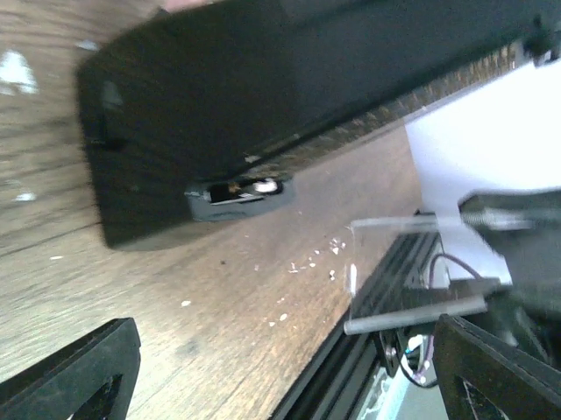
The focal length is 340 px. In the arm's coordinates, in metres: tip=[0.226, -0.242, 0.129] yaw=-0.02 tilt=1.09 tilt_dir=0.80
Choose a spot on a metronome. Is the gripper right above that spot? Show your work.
Metronome: pixel (213, 101)
Going straight down, the gripper lands at: (91, 326)
Gap right in the picture ≈ -0.005 m (measured parallel to the ground, though from here the point appears right of the landing spot)
Gap up in the picture ≈ 0.087 m
Picture right, in the arm's axes = (cos(yaw), sin(yaw)) = (cos(-0.02), sin(-0.02)) = (1.000, -0.020)
Picture up, in the arm's axes = (-sin(yaw), cos(yaw)) = (0.020, 1.000)
Move = gap right × picture right + gap up × picture up = -0.005 × (1.000, -0.020) + 0.087 × (0.020, 1.000) = (-0.003, 0.087) m
New position = tip + move = (0.226, -0.242) + (-0.003, 0.087) = (0.223, -0.155) m
Distance to move = √((-0.003)² + 0.087²) = 0.087 m
Lined up (within 0.02 m)? 0.087 ≥ 0.02, so no
